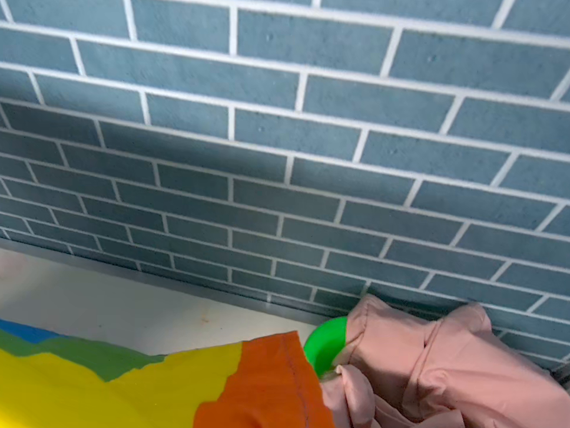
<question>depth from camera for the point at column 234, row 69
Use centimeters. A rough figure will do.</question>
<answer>38</answer>
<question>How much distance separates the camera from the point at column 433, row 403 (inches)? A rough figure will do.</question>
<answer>18</answer>
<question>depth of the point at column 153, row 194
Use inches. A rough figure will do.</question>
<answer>20</answer>
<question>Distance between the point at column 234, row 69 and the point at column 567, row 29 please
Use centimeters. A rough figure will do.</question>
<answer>24</answer>
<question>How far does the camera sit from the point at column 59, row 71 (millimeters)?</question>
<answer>406</answer>
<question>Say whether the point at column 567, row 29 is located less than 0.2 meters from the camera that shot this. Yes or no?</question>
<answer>No</answer>
